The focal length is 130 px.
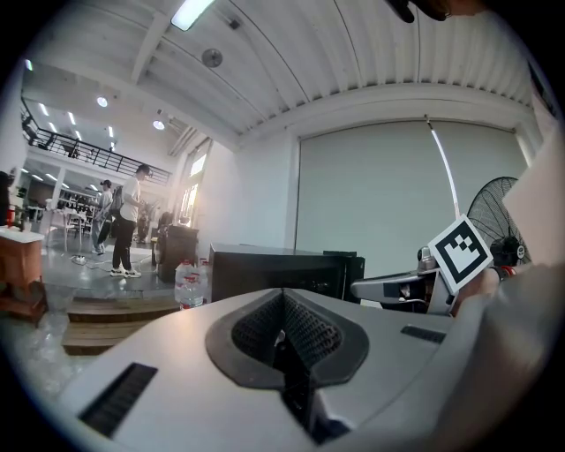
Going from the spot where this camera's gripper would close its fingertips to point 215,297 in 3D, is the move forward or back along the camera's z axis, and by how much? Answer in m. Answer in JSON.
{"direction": "forward", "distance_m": 0.110}

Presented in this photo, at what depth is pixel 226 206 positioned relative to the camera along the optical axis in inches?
87.63

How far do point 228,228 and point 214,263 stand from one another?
79.96 inches

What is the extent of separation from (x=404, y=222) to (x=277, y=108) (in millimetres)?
2286

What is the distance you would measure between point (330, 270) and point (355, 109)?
1980 millimetres

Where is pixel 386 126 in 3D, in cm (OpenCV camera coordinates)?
(133.2, -128.3, 124.0)

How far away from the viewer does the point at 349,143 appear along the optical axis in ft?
4.892

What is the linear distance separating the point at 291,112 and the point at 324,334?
2393 millimetres

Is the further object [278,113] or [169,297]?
[278,113]

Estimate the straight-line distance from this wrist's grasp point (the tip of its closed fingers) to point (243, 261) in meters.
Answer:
0.176

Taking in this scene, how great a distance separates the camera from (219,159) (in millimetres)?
2710

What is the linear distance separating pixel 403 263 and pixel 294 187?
1.524 metres

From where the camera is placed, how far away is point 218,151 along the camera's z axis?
282.4 cm

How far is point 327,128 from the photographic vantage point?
1630 mm

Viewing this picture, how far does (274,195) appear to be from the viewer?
1.698 meters

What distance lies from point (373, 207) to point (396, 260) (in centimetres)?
60.7

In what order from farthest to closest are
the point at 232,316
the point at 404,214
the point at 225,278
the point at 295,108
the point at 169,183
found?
the point at 169,183 > the point at 295,108 > the point at 404,214 > the point at 225,278 > the point at 232,316

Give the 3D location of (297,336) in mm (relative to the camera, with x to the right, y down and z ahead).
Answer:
(10, 85, 84)

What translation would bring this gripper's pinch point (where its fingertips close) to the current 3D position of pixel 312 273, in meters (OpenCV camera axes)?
(0.077, 0.086, 0.260)

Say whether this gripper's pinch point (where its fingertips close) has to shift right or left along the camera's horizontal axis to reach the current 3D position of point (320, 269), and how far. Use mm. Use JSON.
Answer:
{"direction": "right", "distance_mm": 104}

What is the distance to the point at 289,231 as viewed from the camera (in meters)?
1.593

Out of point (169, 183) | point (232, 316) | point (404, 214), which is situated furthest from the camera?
point (169, 183)

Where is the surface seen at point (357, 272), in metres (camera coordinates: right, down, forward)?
(0.233, 0.148, 0.375)

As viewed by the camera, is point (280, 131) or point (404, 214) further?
point (280, 131)

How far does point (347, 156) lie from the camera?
1486mm

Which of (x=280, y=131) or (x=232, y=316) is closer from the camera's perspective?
(x=232, y=316)

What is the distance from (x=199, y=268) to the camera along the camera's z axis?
1527 mm
